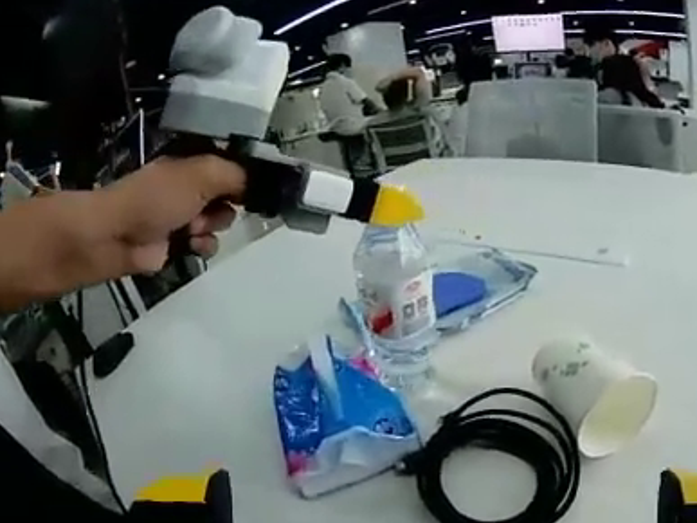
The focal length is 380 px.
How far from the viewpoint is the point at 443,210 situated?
76.6cm

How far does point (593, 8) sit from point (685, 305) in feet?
19.946

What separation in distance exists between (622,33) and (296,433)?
6.352m

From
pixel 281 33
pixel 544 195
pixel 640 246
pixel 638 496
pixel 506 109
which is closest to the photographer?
pixel 638 496

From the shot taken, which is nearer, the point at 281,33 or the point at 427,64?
the point at 427,64

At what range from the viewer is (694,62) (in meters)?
3.009

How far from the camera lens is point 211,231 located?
0.228 m

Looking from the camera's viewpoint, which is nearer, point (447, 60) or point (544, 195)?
point (544, 195)

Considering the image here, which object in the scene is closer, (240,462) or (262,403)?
(240,462)

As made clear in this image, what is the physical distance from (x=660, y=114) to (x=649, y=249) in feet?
3.538

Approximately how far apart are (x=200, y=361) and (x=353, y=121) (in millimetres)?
3616

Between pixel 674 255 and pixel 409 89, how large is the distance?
2.771m

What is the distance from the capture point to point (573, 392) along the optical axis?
0.210 meters

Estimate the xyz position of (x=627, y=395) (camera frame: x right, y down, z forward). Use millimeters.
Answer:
(180, 86, 189)

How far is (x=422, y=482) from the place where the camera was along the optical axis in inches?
9.08

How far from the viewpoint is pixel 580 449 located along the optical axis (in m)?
0.198

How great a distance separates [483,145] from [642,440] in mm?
1232

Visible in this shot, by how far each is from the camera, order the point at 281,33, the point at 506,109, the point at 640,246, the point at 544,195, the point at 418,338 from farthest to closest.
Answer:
the point at 281,33 > the point at 506,109 > the point at 544,195 > the point at 640,246 > the point at 418,338

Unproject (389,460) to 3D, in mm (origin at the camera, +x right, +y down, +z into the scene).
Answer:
(26, 148, 257)

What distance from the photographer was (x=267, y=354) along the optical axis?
45.6cm

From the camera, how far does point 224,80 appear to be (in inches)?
7.28

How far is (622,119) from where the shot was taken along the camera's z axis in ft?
3.699

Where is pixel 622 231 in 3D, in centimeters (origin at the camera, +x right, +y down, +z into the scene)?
(43.2, -6.1, 49.9)
